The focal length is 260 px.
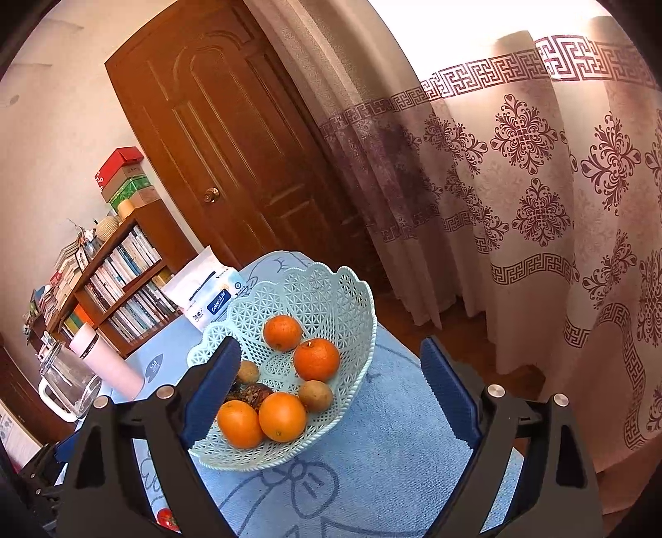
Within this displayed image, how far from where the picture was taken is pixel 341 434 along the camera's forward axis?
0.161m

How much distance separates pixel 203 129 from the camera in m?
0.945

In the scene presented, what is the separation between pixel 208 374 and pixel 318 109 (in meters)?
0.858

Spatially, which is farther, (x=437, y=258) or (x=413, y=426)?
(x=437, y=258)

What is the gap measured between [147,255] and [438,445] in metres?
1.305

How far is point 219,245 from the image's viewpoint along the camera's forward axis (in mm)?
1204

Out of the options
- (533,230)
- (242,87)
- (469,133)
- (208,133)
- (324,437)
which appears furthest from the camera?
(208,133)

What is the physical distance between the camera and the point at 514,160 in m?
0.325

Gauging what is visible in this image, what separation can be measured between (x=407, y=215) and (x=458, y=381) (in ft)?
2.439

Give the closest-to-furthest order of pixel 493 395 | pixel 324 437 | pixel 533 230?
pixel 493 395 < pixel 324 437 < pixel 533 230

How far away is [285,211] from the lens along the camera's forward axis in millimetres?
1175

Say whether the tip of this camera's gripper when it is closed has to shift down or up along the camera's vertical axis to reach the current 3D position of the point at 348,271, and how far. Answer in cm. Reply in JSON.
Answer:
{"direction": "up", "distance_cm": 3.6}

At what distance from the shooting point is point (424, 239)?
813 millimetres

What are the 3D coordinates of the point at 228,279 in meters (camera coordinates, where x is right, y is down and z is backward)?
(-0.177, 0.014, -0.427)

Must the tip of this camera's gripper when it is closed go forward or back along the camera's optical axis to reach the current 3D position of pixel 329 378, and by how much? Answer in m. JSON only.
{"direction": "forward", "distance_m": 0.072}

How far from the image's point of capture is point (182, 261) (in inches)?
41.53

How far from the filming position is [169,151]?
95.8 cm

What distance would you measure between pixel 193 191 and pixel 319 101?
0.755m

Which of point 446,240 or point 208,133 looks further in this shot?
point 208,133

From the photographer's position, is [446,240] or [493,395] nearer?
[493,395]

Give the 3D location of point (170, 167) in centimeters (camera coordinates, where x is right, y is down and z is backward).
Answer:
(-77.2, -50.5, -99.4)

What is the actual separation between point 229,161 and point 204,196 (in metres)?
0.211

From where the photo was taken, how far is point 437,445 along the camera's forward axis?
12.0 centimetres

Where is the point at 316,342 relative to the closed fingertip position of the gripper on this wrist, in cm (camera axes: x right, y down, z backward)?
(-1.1, 2.2, -7.6)

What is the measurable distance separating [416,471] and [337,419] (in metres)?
0.063

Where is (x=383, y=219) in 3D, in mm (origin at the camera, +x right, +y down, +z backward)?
(181, -171, -818)

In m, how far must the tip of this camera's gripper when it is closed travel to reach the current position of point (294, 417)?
0.080
